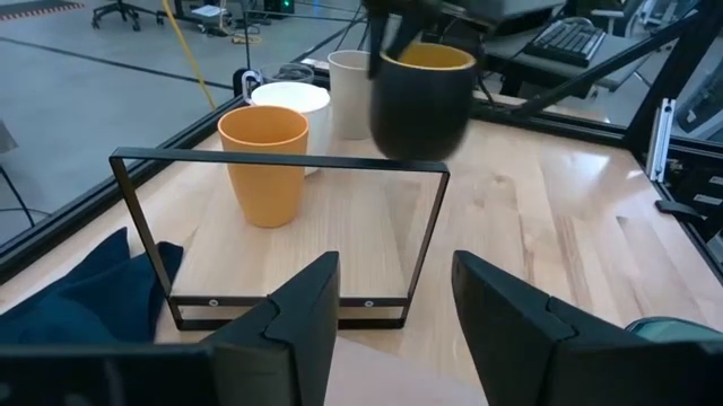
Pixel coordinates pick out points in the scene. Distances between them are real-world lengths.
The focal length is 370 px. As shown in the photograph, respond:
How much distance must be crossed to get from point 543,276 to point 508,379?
0.393 m

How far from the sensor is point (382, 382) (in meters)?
0.302

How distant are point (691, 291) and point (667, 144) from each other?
0.339m

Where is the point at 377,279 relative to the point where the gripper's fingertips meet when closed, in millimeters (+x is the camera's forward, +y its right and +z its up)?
(228, 3, -48)

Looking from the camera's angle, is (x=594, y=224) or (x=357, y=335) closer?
(x=357, y=335)

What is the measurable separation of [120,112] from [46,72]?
1064mm

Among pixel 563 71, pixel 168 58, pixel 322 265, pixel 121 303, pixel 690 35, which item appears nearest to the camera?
pixel 322 265

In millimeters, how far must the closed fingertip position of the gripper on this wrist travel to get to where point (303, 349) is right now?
49

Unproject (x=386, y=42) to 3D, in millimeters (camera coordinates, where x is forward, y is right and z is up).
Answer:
(313, 20, 141)

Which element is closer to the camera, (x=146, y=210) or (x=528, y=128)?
(x=146, y=210)

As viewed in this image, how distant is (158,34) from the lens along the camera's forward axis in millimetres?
4033

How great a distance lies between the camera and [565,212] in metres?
0.525

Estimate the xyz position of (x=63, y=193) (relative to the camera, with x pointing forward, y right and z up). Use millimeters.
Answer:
(1852, -1539, 67)

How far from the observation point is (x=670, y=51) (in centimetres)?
63.0

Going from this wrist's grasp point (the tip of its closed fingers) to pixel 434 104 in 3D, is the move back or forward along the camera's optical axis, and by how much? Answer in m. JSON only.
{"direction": "forward", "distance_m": 0.130}

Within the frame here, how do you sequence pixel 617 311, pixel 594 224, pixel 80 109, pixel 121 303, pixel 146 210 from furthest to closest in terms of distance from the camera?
pixel 80 109
pixel 594 224
pixel 146 210
pixel 617 311
pixel 121 303

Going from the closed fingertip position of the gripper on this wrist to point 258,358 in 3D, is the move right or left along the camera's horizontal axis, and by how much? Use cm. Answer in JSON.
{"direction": "left", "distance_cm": 2.3}

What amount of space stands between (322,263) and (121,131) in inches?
111.70

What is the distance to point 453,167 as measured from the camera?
59.3 centimetres

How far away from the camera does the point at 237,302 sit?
0.305 meters

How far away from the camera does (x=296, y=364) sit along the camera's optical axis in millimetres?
62

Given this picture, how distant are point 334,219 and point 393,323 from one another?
12.5cm

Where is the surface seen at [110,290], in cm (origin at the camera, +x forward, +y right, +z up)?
(30.8, -21.6, -7.2)

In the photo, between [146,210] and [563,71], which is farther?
[563,71]

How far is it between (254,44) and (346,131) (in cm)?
406.5

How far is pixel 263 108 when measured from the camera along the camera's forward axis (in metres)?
0.349

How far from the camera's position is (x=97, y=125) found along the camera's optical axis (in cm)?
242.2
